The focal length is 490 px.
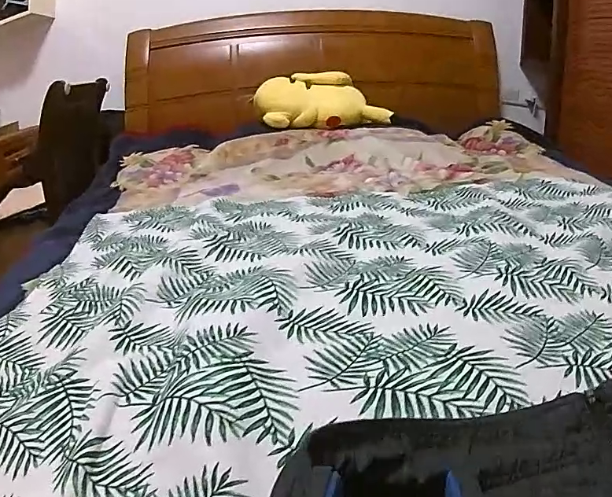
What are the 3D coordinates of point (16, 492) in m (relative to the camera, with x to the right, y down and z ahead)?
(-0.251, 0.177, 0.310)

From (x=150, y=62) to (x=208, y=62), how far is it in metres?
0.231

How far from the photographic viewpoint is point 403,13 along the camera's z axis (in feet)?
5.918

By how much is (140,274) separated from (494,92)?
1.711 m

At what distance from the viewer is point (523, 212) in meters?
0.872

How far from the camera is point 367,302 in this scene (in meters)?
0.572

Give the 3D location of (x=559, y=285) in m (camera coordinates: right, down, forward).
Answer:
(0.335, 0.039, 0.582)

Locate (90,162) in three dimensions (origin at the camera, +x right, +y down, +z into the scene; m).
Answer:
(-0.676, -0.296, 1.404)

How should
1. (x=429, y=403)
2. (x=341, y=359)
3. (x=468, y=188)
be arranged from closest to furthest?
(x=429, y=403) → (x=341, y=359) → (x=468, y=188)

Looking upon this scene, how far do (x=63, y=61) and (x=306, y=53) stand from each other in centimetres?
101.0

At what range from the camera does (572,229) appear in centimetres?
77.5

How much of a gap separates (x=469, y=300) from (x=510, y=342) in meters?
0.100

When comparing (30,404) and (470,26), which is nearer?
(30,404)

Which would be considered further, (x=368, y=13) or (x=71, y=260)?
(x=368, y=13)

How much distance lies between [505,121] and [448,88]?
0.931 ft

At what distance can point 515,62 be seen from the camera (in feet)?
6.346

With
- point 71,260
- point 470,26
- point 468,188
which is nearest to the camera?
point 71,260

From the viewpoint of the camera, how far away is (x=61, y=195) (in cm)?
116.9

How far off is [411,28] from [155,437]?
186.4cm

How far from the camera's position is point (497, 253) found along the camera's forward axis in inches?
26.11

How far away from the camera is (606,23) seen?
125.1 cm

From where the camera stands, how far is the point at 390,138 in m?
1.513

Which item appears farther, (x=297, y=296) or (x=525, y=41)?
(x=525, y=41)
